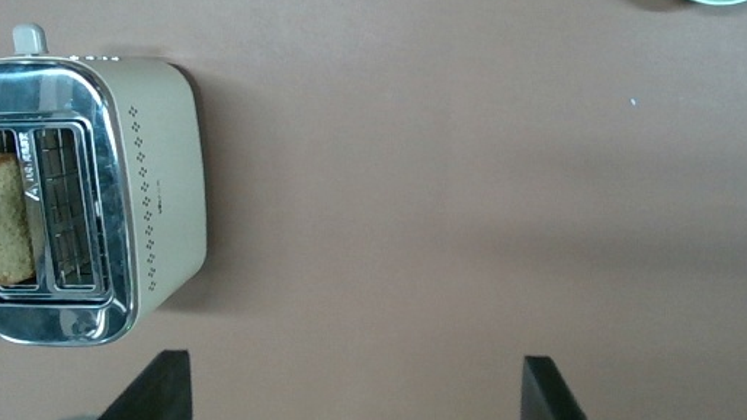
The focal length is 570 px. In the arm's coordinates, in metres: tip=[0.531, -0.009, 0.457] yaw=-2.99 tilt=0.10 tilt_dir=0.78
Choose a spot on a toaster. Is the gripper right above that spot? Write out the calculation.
Toaster: pixel (102, 134)
Going straight down, the gripper lands at: (415, 169)
Error right in the picture ≈ -0.247 m
Error up in the picture ≈ 0.055 m
Picture right, in the arm's axes = (cos(yaw), sin(yaw)) = (cos(-2.99), sin(-2.99)) = (-0.989, -0.151)
Picture up, in the arm's axes = (-sin(yaw), cos(yaw)) = (0.151, -0.989)
Move = error right × picture right + error up × picture up = -0.247 × (-0.989, -0.151) + 0.055 × (0.151, -0.989) = (0.253, -0.017) m
New position = tip + move = (0.531, -0.009) + (0.253, -0.017) = (0.784, -0.026) m
Distance to move = √(0.253² + (-0.017)²) = 0.254 m
Lined up (within 0.02 m)? 0.254 ≥ 0.02, so no
